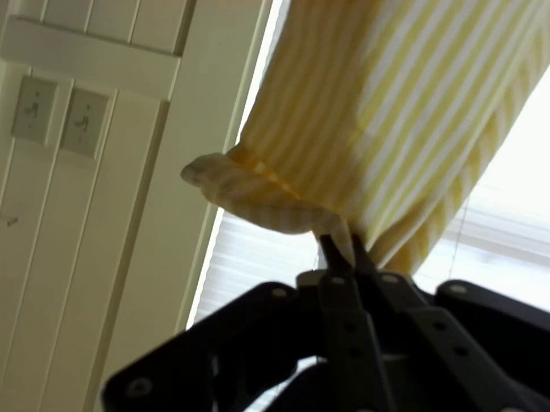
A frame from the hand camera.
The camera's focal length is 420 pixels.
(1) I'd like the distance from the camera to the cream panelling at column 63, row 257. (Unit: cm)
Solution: 78.1
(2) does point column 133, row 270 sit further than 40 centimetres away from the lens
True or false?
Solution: True.
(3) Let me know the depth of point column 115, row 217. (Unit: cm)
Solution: 77.5
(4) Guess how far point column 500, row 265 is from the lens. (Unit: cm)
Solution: 73.0
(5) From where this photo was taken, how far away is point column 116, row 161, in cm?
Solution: 77.5
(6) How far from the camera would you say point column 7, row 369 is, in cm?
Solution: 79.1
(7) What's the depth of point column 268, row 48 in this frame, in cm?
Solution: 76.1
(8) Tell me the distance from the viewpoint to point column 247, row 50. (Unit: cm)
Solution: 75.6
